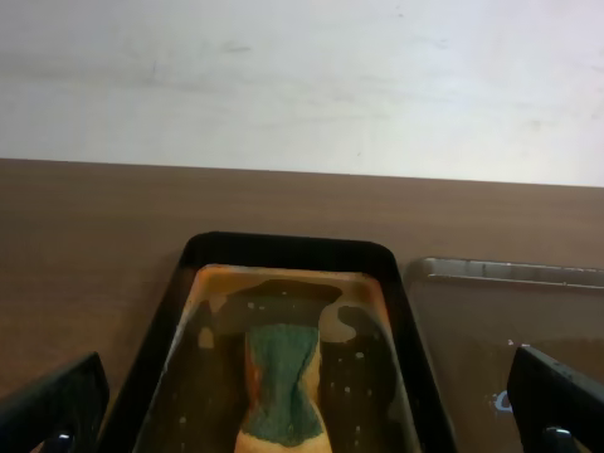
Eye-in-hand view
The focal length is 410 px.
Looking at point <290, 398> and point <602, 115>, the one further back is point <602, 115>.
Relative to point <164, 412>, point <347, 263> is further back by 5 inches.
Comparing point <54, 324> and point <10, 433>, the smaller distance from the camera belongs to point <10, 433>.
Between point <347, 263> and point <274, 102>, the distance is 12 inches.
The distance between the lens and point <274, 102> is 23 inches.
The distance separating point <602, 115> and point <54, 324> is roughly 30 inches.
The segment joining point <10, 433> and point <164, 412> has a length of 8 inches.
